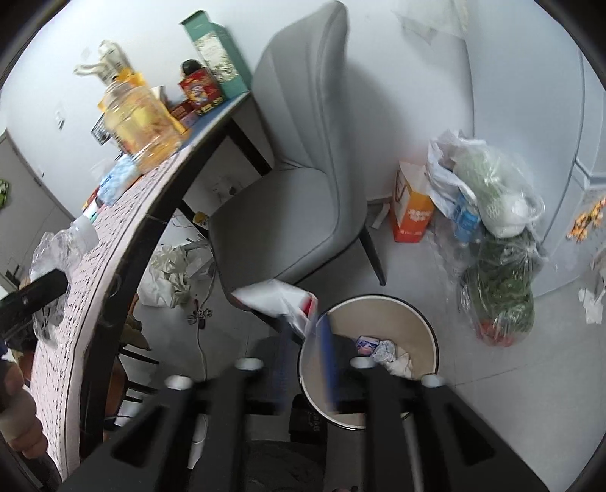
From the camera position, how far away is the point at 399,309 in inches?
15.55

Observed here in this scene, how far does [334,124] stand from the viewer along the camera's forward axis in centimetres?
32.5

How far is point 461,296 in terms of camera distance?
64.4cm

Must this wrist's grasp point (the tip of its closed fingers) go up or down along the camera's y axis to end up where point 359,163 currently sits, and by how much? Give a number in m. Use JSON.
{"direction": "up", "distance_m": 0.229}

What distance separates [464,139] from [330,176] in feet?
1.55

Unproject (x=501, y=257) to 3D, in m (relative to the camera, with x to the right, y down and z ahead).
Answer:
(0.502, -0.004, 0.430)

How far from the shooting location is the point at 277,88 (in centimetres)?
53.7

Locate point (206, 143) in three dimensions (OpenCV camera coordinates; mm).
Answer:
(-178, -216, 367)

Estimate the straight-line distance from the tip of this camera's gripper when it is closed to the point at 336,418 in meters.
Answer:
0.30

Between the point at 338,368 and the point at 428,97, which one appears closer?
the point at 338,368

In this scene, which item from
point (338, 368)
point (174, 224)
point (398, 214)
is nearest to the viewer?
point (338, 368)

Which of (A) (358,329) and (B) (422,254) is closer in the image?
(A) (358,329)

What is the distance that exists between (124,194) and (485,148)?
3.055 ft

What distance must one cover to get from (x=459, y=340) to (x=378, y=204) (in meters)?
0.69

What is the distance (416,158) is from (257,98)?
0.64 metres

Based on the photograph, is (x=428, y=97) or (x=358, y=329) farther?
(x=428, y=97)

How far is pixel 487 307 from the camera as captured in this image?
1.672 ft

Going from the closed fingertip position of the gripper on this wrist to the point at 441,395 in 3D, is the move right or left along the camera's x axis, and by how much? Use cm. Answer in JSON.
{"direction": "right", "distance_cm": 4.5}

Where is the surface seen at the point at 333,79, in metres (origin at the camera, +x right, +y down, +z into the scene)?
(0.046, -0.273, 0.272)

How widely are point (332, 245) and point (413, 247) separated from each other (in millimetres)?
552

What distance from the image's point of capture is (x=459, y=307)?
658mm

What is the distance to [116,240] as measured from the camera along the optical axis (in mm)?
235

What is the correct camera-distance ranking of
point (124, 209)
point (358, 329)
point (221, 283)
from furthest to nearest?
point (221, 283), point (358, 329), point (124, 209)

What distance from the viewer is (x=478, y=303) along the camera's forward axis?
1.791ft

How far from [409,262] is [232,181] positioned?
853mm

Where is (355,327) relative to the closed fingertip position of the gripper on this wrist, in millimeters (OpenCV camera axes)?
(115, 114, 367)

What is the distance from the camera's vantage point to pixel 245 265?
55.3 cm
